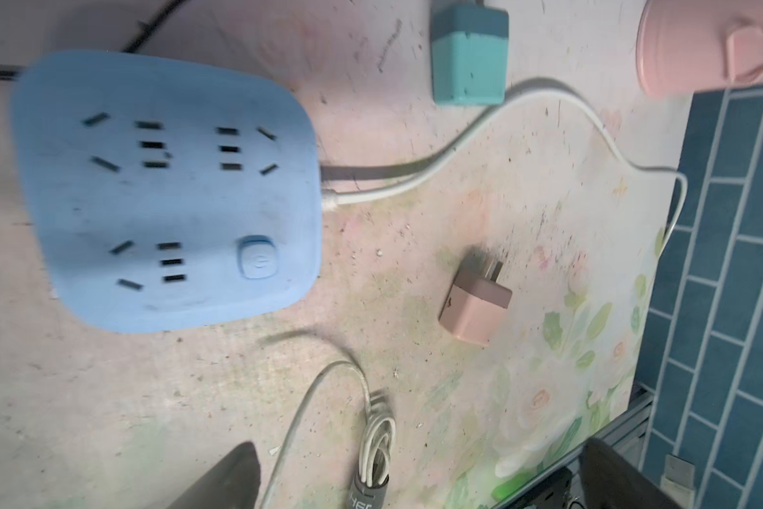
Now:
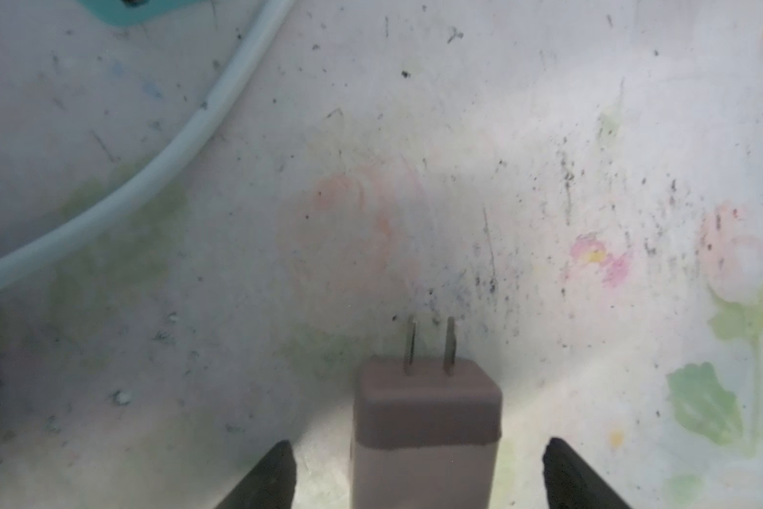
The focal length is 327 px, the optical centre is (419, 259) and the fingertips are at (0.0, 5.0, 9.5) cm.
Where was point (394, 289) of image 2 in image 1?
[478, 243]
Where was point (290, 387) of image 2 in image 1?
[433, 270]
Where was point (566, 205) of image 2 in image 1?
[538, 231]
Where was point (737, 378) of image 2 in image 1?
[565, 323]
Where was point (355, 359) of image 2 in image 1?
[457, 267]
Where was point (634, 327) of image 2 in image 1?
[542, 289]
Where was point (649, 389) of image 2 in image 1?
[538, 317]
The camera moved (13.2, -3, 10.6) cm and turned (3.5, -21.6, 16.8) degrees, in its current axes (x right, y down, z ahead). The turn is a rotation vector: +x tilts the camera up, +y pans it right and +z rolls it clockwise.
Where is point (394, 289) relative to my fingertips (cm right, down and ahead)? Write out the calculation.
Same point in image 1: (478, 243)
Lens distortion: small
Corrected for the turn = (478, 243) rotated by (-3.5, 21.6, -16.8) degrees = (614, 223)
Shift in x = 614 − 394 = 220 px
Pixels from centre = 614 − 419 = 195 px
Depth = (focal length × move right − pixels from centre × move ahead) ÷ shift = (327 × 13.2 − 195 × 10.6) ÷ 220 = (4316.4 − 2067) ÷ 220 = 2249.4 ÷ 220 = 10.2 cm
Right of the camera = (x − centre x) × depth ÷ focal length = (394 − 419) × 10.2 ÷ 327 = -0.8 cm
Down from the camera = (y − centre y) × depth ÷ focal length = (289 − 259) × 10.2 ÷ 327 = 0.9 cm
From the fingertips = (right, down, depth) − fingertips = (-0.8, 0.9, 10.2) − (0.0, 5.0, 9.5) = (-0.8, -4.1, 0.7) cm
Is that point where the fingertips would close? no
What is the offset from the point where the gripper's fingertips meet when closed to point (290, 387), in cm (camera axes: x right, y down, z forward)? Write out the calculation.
Same point in image 1: (433, 270)
Lens distortion: small
Corrected for the turn = (433, 270) rotated by (-3.5, 21.6, -16.8) degrees = (569, 268)
Shift in x = 569 − 290 = 279 px
Pixels from centre = 569 − 419 = 150 px
Depth = (focal length × move right − pixels from centre × move ahead) ÷ shift = (327 × 13.2 − 150 × 10.6) ÷ 279 = (4316.4 − 1590) ÷ 279 = 2726.4 ÷ 279 = 9.8 cm
Right of the camera ≈ -3.8 cm
Down from the camera ≈ 3.6 cm
From the fingertips = (right, down, depth) − fingertips = (-3.8, 3.6, 9.8) − (0.0, 5.0, 9.5) = (-3.8, -1.4, 0.3) cm
Is that point where the fingertips would close? maybe
